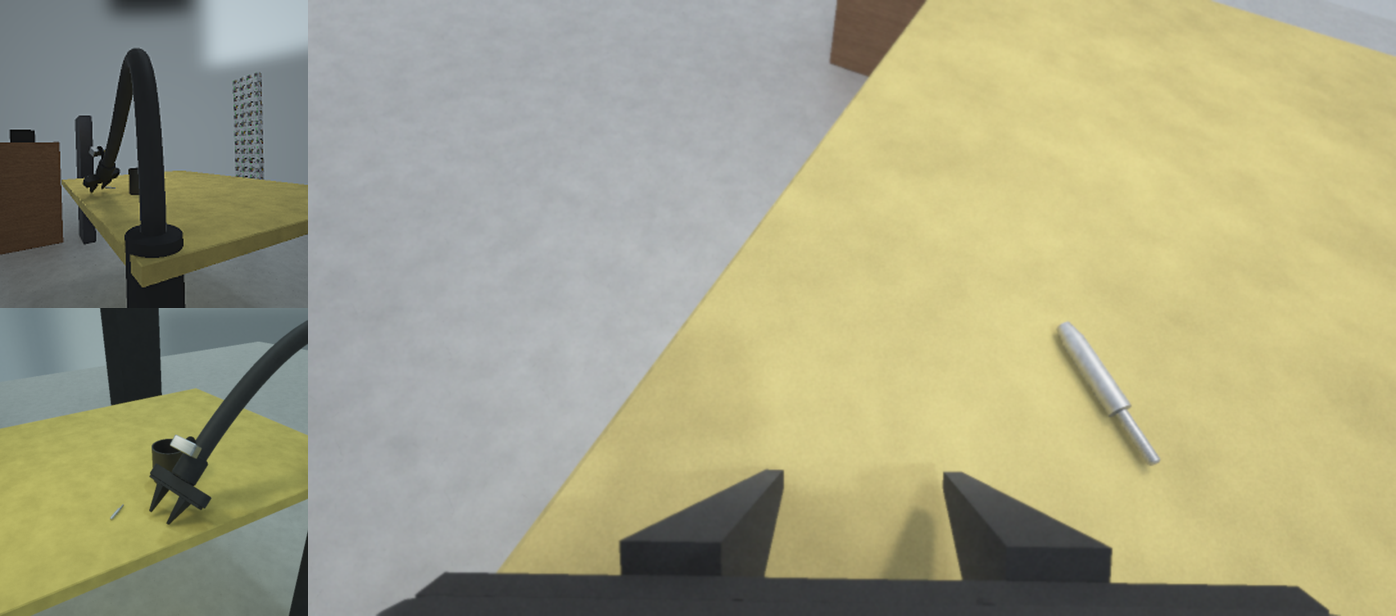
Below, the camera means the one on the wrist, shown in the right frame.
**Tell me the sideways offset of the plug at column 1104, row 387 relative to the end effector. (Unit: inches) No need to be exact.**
3 inches right

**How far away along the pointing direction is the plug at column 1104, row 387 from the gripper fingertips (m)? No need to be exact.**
0.04 metres

